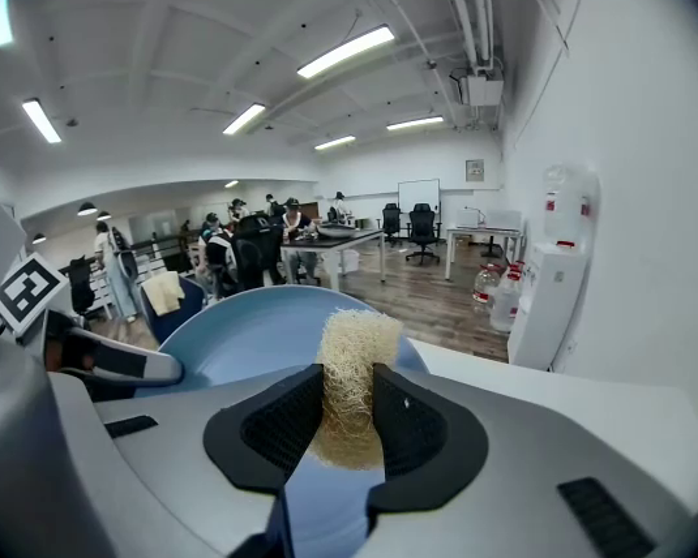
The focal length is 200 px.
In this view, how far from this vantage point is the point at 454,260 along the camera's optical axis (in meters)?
3.606

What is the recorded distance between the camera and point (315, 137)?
494.5cm

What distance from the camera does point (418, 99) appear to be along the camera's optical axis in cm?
316.0

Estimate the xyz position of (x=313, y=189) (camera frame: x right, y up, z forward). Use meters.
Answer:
(-1.331, 3.374, 6.962)

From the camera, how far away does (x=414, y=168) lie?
4899 mm

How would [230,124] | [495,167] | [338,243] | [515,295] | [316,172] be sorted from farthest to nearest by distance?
[316,172] > [495,167] > [230,124] > [338,243] > [515,295]

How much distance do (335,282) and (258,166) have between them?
4.773 meters

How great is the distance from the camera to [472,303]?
6.706 ft

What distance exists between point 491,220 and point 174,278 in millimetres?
3318

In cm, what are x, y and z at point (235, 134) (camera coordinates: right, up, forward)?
(-285.7, 360.1, 384.0)

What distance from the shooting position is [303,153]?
5.737 m

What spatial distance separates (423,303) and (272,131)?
5.737 metres

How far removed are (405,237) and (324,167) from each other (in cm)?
384.7

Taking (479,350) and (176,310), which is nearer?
(176,310)

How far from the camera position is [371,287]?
273.0cm

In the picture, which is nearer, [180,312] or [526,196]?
[180,312]

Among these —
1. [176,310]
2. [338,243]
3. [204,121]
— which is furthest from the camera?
[204,121]

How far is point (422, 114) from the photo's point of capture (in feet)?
11.960

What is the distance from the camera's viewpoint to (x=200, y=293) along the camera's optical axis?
3.821ft

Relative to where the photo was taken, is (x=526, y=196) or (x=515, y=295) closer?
(x=515, y=295)

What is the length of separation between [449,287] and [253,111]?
4.063 m

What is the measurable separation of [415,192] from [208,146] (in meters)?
5.383

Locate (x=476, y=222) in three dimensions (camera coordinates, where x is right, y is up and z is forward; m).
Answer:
(1.653, 0.724, 2.231)
